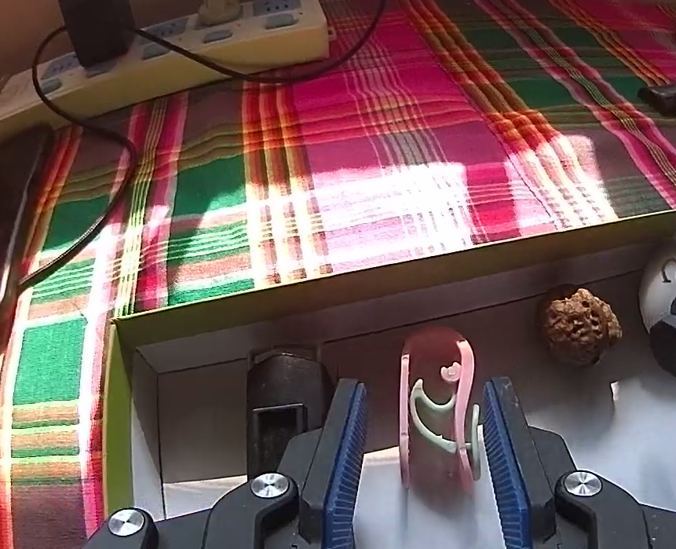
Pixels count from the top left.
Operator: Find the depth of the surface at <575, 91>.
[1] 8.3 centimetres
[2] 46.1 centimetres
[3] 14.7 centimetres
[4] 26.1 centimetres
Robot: 4
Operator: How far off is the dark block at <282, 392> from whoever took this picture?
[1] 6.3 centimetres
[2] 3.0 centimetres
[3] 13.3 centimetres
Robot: 3
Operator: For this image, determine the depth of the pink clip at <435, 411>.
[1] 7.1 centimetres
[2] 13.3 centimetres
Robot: 2
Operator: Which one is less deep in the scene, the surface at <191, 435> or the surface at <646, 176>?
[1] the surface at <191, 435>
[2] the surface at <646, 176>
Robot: 1
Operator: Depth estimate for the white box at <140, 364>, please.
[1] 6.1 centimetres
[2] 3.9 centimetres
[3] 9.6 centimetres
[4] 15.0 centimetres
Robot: 4
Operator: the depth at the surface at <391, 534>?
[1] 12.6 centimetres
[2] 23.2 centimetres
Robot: 1
